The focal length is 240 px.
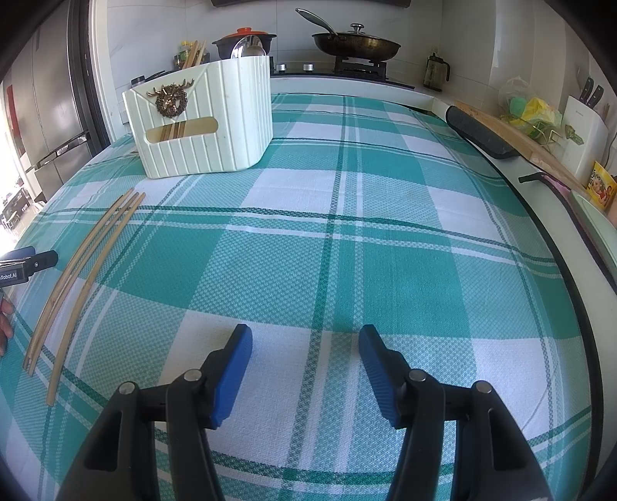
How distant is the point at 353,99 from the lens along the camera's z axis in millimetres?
485

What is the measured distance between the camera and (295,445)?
0.286 feet

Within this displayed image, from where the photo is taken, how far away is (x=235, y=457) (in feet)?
0.27

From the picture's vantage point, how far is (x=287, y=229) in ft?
0.58

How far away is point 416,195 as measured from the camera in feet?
0.69

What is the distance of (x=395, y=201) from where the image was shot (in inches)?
7.95

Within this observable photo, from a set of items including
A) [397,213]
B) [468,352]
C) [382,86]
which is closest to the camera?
[468,352]

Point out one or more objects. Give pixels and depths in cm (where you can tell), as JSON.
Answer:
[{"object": "dark board", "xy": [478, 130], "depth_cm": 29.1}, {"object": "frying pan", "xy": [355, 42]}, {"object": "holder", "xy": [204, 123], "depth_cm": 19.0}, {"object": "chopsticks", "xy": [77, 269]}, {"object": "knife block", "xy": [582, 127]}]

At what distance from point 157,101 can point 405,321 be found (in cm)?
29.0

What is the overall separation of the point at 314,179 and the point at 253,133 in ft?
0.27

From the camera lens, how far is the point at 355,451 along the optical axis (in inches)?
3.30

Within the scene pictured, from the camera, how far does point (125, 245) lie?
169 mm

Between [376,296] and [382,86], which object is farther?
[382,86]

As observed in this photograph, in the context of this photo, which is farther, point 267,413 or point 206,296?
point 206,296

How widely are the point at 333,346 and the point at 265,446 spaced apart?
6.3cm

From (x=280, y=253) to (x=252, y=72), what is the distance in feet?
0.59

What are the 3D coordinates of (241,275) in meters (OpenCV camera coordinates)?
(-0.040, 0.006, 0.149)

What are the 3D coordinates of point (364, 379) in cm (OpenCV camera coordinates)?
(3.0, 5.7, 10.7)
